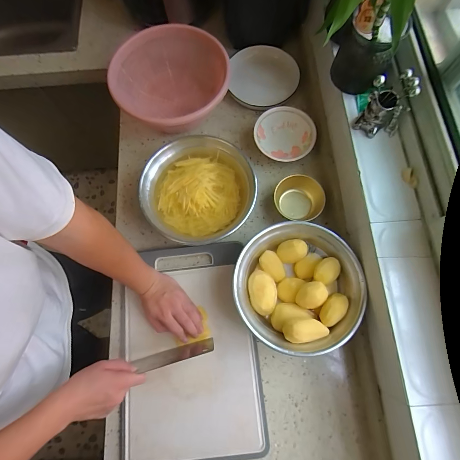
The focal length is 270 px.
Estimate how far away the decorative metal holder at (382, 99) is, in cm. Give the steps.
Opposite edges: (409, 68), (367, 137)
True span ≈ 15.1 cm
Span in pixels = sqrt((409 - 367)^2 + (137 - 68)^2) = 81 px
Depth = focal length * true span / span in pixels = 270 * 15.1 / 81 = 50.3 cm
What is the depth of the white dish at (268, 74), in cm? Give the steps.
Opposite edges: (229, 77), (299, 77)
True span ≈ 20.6 cm
Span in pixels = 299 - 229 = 70 px
Depth = focal length * true span / span in pixels = 270 * 20.6 / 70 = 79.5 cm
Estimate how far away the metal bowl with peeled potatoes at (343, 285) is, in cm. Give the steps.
Opposite edges: (299, 221), (299, 356)
True span ≈ 28.3 cm
Span in pixels = 356 - 221 = 135 px
Depth = focal length * true span / span in pixels = 270 * 28.3 / 135 = 56.6 cm
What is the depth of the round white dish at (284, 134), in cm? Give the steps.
Opposite edges: (253, 134), (316, 134)
True span ≈ 16.2 cm
Span in pixels = 316 - 253 = 63 px
Depth = focal length * true span / span in pixels = 270 * 16.2 / 63 = 69.4 cm
